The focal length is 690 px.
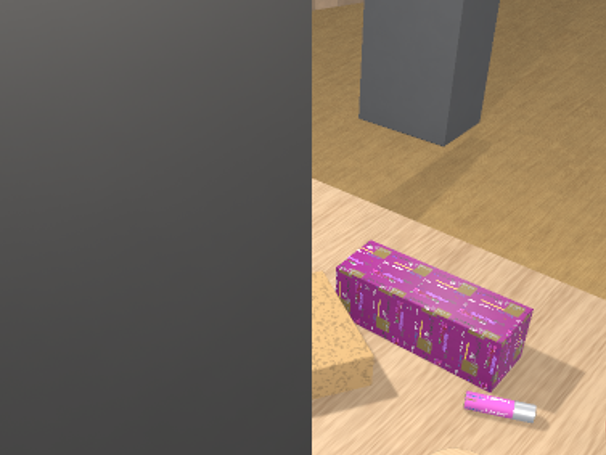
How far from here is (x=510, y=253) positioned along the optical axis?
2.027 m

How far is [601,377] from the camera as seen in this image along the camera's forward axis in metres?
0.743

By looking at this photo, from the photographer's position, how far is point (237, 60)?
260mm

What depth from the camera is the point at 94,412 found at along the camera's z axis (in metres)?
0.305

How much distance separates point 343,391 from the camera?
72.1 centimetres

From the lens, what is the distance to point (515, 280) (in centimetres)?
87.5

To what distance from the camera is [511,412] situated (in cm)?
68.5

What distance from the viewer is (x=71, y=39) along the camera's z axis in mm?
223

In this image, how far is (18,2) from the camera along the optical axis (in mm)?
209
